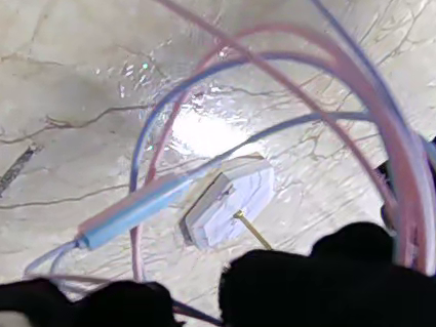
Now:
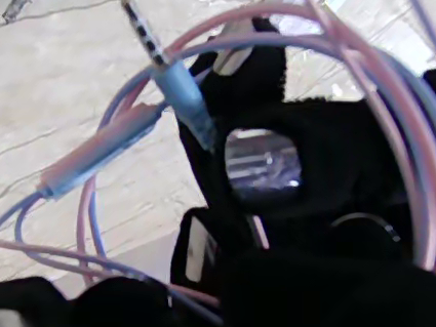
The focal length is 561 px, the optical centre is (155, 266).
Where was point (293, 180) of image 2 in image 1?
out of view
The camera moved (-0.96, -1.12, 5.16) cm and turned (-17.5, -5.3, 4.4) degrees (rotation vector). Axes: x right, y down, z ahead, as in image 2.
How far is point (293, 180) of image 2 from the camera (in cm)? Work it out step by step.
Match in image 1: out of view, so can't triangulate
Estimated depth ≈ 12.3 cm
